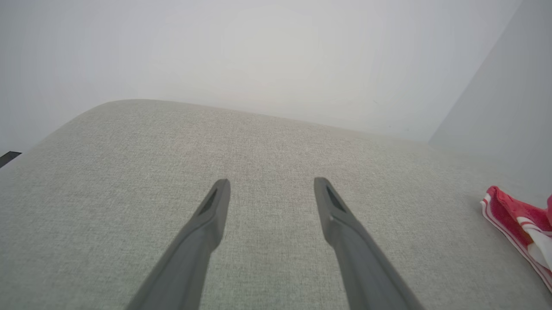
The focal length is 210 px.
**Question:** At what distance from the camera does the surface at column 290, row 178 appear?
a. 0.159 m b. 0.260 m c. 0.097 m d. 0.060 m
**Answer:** b. 0.260 m

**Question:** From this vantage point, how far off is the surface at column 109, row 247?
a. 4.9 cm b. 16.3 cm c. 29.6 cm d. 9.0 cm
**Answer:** b. 16.3 cm

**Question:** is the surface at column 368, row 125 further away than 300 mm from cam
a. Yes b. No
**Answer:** a. Yes

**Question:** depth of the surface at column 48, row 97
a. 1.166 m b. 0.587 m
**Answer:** b. 0.587 m

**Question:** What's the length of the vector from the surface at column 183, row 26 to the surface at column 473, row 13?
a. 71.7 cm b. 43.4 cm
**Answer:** a. 71.7 cm

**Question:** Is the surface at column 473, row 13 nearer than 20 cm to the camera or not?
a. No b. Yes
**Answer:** a. No

